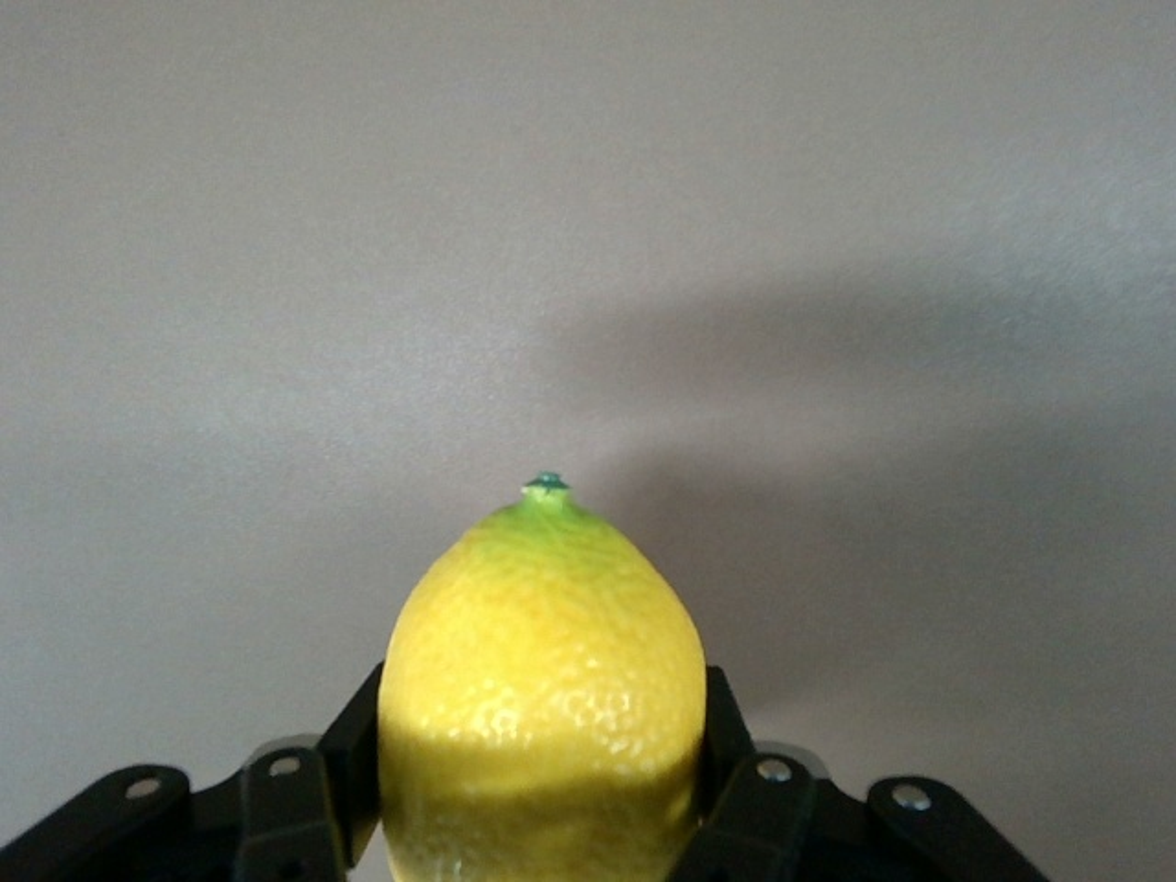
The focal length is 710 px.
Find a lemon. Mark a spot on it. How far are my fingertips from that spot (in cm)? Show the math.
Where the fingertips would meet: at (549, 718), depth ~ 16.4 cm
Lemon: at (544, 678), depth ~ 11.1 cm
Ahead = object depth - fingertip depth = 11.1 - 16.4 = -5.3 cm
Right of the fingertips ~ 0.3 cm
Down from the fingertips ~ -2.6 cm
Straight-line distance = sqrt(ahead**2 + right**2 + down**2) = sqrt((-5.3)**2 + 0.3**2 + (-2.6)**2) = 5.9 cm
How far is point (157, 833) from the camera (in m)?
0.10
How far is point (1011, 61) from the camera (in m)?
0.20
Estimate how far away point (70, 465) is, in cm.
23.4
